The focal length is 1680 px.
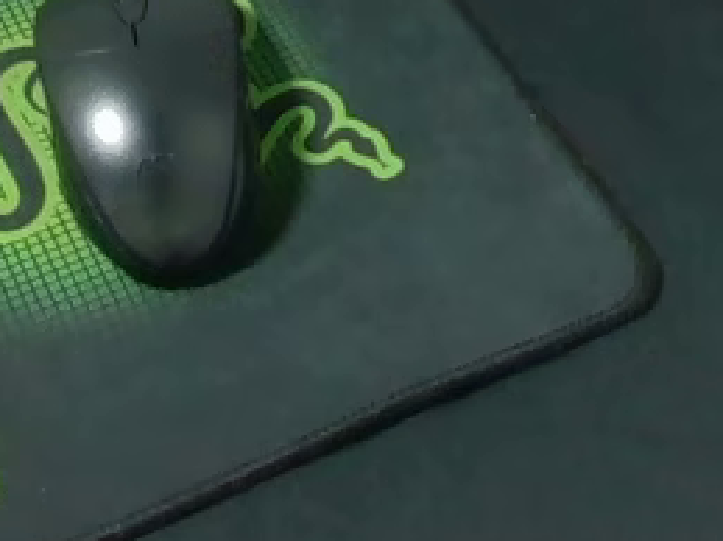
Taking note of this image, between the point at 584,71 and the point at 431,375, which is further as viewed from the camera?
the point at 584,71

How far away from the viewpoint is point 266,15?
1.673ft

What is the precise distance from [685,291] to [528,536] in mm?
84

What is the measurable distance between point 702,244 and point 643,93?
5.7 cm

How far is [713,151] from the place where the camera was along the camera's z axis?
0.472 metres

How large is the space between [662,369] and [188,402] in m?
0.120

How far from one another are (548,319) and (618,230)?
3.6 cm

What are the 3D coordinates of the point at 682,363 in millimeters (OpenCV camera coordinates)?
(82, 24, 430)

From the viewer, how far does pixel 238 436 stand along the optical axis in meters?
0.419

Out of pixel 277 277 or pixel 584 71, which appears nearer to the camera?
pixel 277 277

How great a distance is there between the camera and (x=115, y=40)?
46.1 cm

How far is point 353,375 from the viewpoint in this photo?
428mm

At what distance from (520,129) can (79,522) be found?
0.166 m

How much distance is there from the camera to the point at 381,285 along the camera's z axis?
444 millimetres

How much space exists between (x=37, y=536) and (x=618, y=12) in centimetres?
23.4

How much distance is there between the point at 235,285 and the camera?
44.7cm

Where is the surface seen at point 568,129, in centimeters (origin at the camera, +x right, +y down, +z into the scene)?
(5.9, -4.0, 47.9)

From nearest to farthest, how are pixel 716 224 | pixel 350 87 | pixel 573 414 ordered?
pixel 573 414 → pixel 716 224 → pixel 350 87

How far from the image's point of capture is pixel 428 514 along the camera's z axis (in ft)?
1.336

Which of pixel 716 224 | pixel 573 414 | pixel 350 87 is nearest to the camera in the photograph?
pixel 573 414

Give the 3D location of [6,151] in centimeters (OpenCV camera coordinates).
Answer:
(-10.1, -3.4, 48.0)

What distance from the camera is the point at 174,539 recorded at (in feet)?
1.333

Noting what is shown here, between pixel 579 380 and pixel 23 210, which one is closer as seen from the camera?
pixel 579 380
